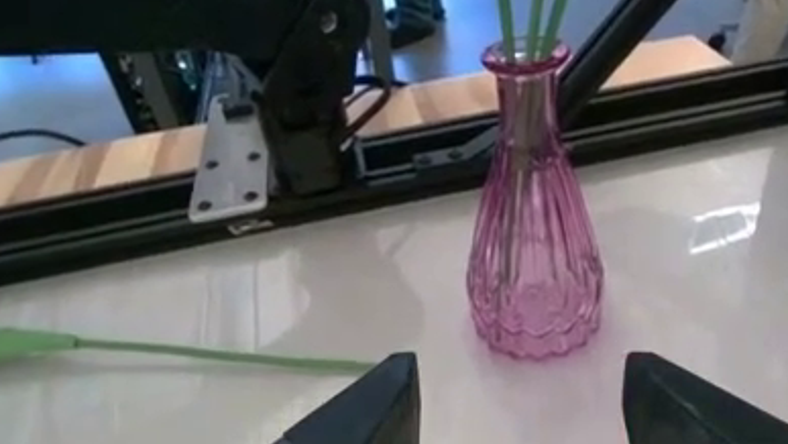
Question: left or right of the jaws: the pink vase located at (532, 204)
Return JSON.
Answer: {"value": "right"}

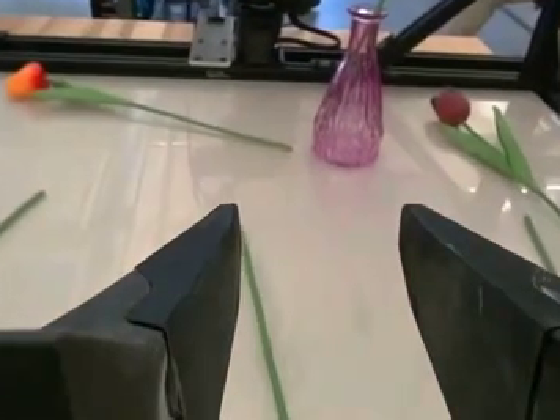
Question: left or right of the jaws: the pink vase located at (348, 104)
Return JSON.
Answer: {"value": "right"}

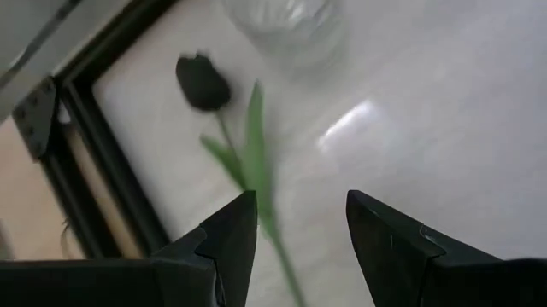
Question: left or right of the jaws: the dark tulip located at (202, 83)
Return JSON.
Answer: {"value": "left"}

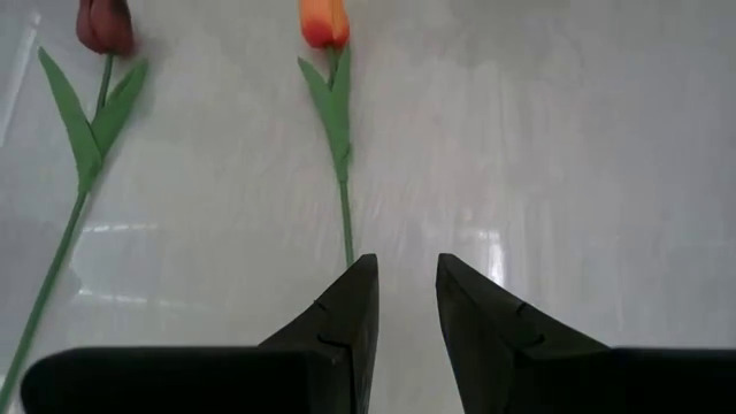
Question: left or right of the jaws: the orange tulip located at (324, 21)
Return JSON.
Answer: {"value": "left"}

